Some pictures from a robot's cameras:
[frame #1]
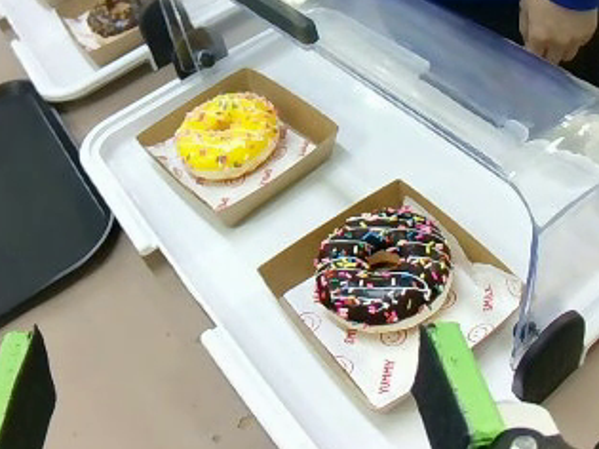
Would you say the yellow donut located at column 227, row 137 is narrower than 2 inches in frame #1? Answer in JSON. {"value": false}
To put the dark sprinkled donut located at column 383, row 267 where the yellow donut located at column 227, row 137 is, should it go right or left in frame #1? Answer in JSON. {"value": "left"}
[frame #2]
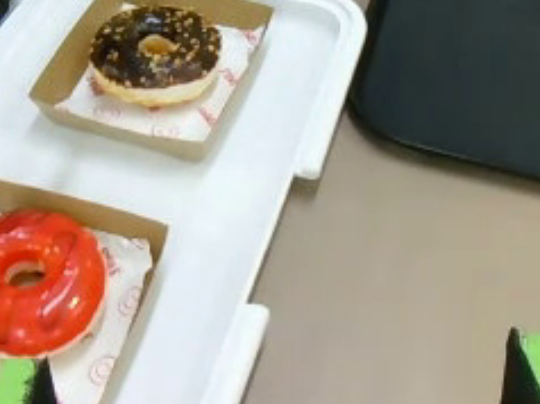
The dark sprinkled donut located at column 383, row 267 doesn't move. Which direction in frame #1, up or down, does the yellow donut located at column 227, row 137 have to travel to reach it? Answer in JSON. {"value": "down"}
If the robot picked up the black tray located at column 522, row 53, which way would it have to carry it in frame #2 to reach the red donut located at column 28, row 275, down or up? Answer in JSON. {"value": "down"}
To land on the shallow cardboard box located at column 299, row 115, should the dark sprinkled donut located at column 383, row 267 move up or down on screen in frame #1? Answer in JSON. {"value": "up"}
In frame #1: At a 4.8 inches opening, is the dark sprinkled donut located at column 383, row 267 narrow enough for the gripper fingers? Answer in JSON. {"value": true}
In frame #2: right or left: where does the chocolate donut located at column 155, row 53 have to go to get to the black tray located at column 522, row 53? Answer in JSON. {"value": "right"}
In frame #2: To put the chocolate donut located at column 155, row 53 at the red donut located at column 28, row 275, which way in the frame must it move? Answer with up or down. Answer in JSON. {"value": "down"}
